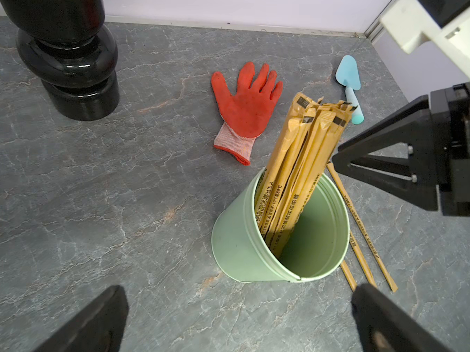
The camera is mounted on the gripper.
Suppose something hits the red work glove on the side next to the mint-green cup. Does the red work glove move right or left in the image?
left
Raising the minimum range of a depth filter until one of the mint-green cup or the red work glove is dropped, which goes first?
the mint-green cup
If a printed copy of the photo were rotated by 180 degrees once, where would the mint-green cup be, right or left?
left
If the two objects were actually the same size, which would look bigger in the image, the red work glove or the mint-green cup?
the mint-green cup
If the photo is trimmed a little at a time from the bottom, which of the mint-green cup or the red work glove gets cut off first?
the mint-green cup
